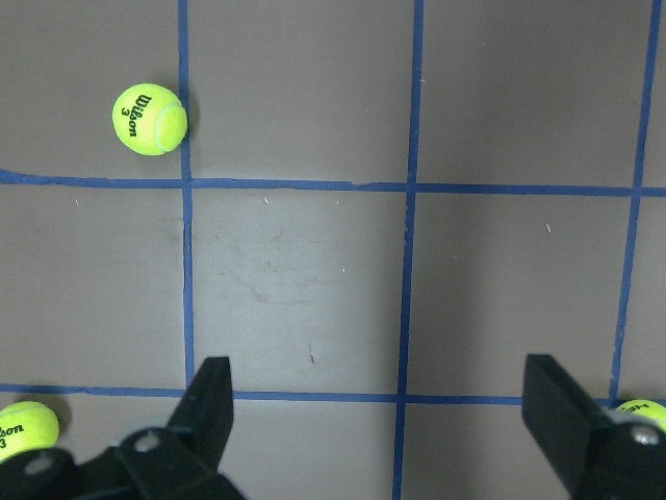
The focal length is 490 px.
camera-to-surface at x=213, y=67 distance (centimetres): 50.1
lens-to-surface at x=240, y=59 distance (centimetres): 50.0
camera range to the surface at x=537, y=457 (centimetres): 56.3
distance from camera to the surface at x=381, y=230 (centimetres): 52.5
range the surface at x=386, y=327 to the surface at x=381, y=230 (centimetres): 10.8
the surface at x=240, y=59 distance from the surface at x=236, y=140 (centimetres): 8.1
